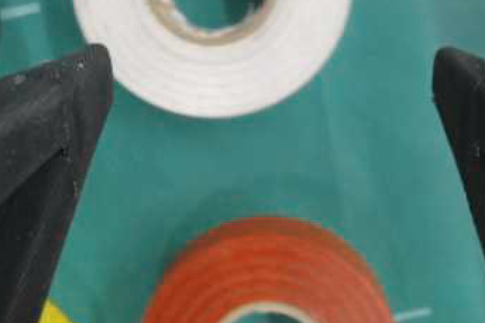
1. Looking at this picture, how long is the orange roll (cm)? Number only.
6.1
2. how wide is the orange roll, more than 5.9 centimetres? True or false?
False
